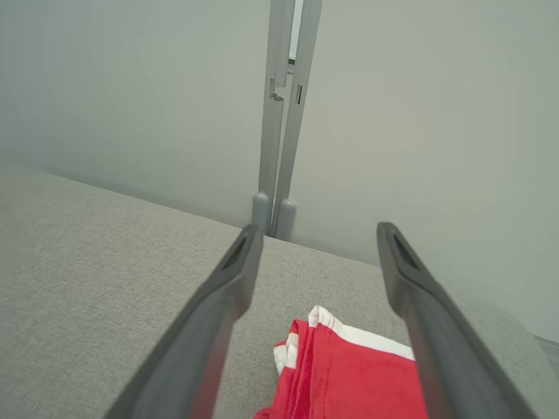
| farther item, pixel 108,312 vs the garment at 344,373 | pixel 108,312 |
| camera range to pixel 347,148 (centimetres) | 56.9 |
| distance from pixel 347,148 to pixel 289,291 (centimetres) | 33.7 |
